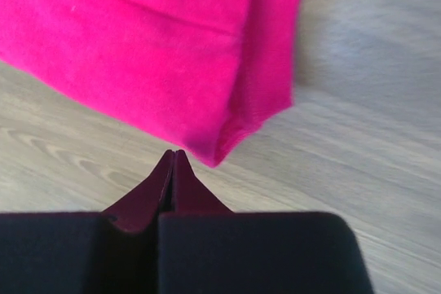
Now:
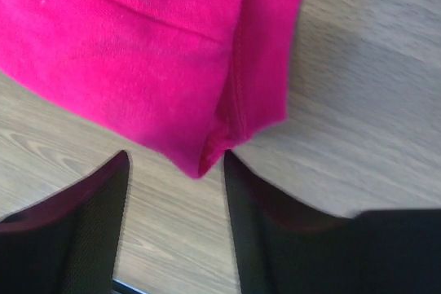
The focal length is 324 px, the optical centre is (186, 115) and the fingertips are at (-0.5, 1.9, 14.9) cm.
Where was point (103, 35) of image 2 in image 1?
[127, 35]
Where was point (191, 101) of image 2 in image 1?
[208, 91]
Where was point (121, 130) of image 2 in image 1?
[143, 124]
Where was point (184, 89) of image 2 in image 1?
[201, 80]
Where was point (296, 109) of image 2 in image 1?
[297, 98]
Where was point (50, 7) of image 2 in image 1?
[79, 13]
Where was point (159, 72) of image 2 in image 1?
[178, 66]
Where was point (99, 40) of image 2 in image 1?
[124, 40]
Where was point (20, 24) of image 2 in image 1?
[52, 30]
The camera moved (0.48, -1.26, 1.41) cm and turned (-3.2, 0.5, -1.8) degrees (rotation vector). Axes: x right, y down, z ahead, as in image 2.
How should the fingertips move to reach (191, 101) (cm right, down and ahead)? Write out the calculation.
Same point in image 1: (208, 91)
Lens distortion: small
With the camera's turn undone = (208, 91) rotated by (3.2, -0.5, 1.8) degrees = (206, 73)
Shift in y = 73 - 101 = -28 px
Pixels from centre = 73 - 115 = -42 px
Depth = (focal length * move down - pixels from centre * move ahead) / shift = (324 * (-1.26) - (-42) * 1.41) / (-28) = (-408.24 - (-59.22)) / (-28) = -349.02 / (-28) = 12.5 cm
Right of the camera = (x - centre x) * depth / focal length = (191 - 186) * 12.5 / 324 = 0.2 cm
Down from the camera = (y - centre y) * depth / focal length = (101 - 115) * 12.5 / 324 = -0.5 cm
From the fingertips = (right, down, depth) - fingertips = (0.2, -0.5, 12.5) - (-0.5, 1.9, 14.9) = (0.7, -2.4, -2.4) cm
Would closing now pinch that exact spot? no
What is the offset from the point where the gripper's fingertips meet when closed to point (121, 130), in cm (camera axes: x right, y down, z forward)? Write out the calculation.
Same point in image 1: (143, 124)
Lens distortion: small
With the camera's turn undone = (143, 124) rotated by (3.2, -0.5, 1.8) degrees = (140, 105)
Shift in y = 105 - 130 = -25 px
Pixels from centre = 105 - 115 = -10 px
Depth = (focal length * move down - pixels from centre * move ahead) / shift = (324 * (-1.26) - (-10) * 1.41) / (-25) = (-408.24 - (-14.1)) / (-25) = -394.14 / (-25) = 15.8 cm
Right of the camera = (x - centre x) * depth / focal length = (121 - 186) * 15.8 / 324 = -3.2 cm
Down from the camera = (y - centre y) * depth / focal length = (130 - 115) * 15.8 / 324 = 0.7 cm
From the fingertips = (right, down, depth) - fingertips = (-3.2, 0.7, 15.8) - (-0.5, 1.9, 14.9) = (-2.7, -1.2, 0.9) cm
Would closing now pinch that exact spot? maybe
